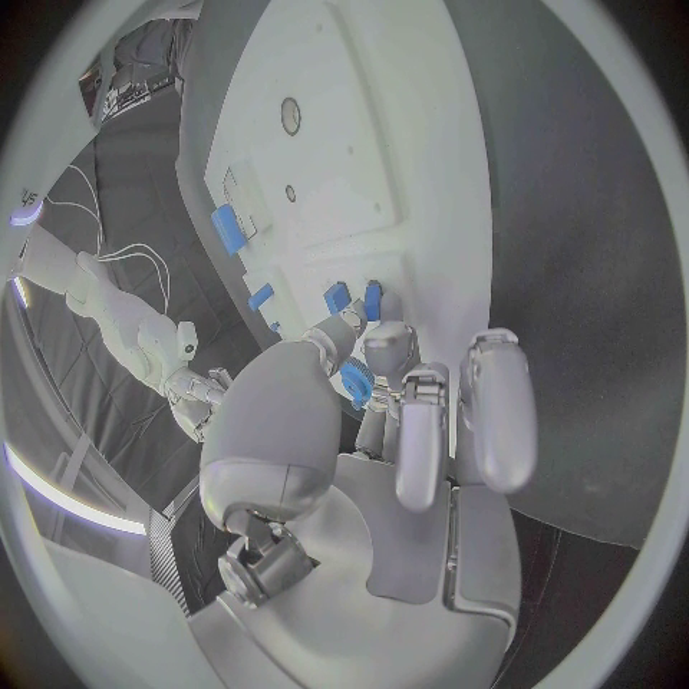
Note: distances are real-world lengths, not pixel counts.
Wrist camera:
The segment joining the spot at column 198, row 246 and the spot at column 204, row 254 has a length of 49 mm.
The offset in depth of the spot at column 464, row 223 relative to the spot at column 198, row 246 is -702 mm.
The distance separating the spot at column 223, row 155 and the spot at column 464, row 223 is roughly 279 mm.
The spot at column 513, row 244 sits 73 mm from the camera.
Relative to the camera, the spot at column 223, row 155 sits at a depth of 176 mm.
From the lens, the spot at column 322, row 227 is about 141 mm away.
